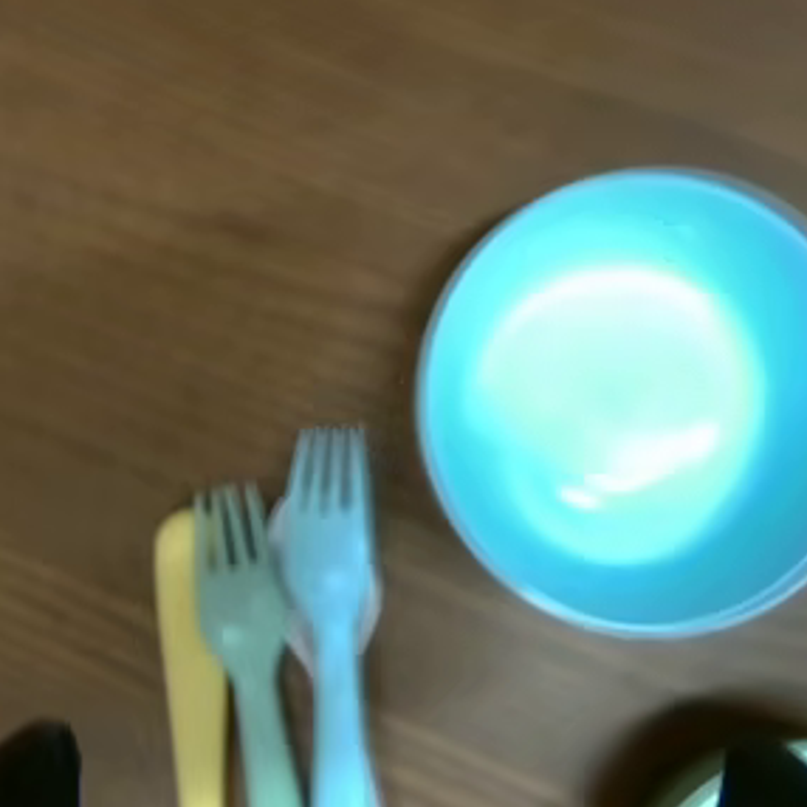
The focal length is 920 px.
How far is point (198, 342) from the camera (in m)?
0.285
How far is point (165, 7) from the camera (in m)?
0.288
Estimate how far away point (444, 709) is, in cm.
28.3
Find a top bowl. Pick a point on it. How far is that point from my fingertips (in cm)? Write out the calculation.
Where the fingertips would meet: at (397, 768), depth ≈ 9.5 cm
Top bowl: at (658, 379), depth ≈ 28.1 cm
Ahead = object depth − fingertip depth = 28.1 − 9.5 = 18.6 cm
Right of the fingertips ≈ 7.8 cm
Down from the fingertips ≈ -5.4 cm
Distance = √(ahead² + right² + down²) = √(18.6² + 7.8² + (-5.4)²) = 20.9 cm
